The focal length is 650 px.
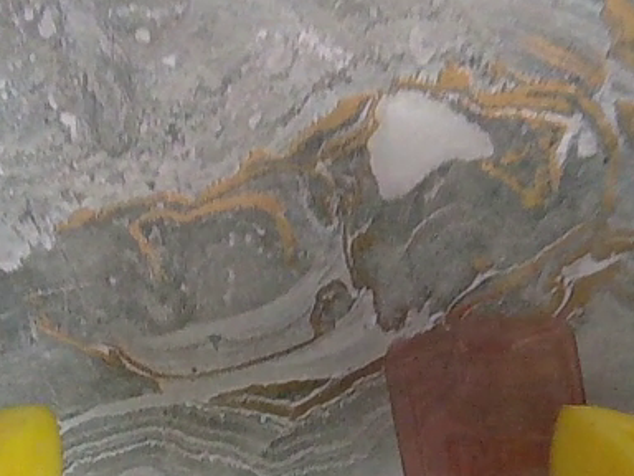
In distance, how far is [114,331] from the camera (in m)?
0.121

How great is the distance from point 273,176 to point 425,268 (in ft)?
0.106

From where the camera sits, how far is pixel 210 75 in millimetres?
117

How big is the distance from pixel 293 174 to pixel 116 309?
4.2 cm

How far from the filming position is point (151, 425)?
0.123 metres

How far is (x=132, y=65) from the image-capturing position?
11.7cm

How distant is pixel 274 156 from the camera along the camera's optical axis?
0.118 m

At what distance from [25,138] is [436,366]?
0.087 meters

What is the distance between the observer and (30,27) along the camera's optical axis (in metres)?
0.117

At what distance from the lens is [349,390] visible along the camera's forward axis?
12.1 cm

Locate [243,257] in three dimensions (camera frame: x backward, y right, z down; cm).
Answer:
(-11.9, -1.4, 0.3)

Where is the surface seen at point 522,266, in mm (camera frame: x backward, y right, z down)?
(-118, 37, 5)

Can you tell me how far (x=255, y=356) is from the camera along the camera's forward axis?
12.1cm

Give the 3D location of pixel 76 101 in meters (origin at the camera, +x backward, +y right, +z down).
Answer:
(-0.118, -0.045, -0.025)

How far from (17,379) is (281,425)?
51 mm

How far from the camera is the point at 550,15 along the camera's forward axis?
0.114 m

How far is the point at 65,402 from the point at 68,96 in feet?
0.189

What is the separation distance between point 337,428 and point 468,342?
29 mm
